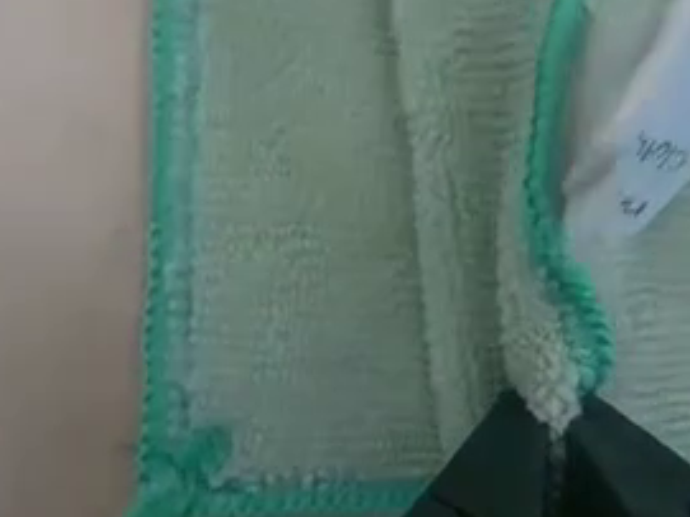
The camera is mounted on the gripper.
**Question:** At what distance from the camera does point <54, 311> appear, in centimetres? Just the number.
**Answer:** 10.6

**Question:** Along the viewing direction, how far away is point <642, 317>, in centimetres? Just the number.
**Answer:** 12.4

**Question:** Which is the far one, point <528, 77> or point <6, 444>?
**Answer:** point <528, 77>

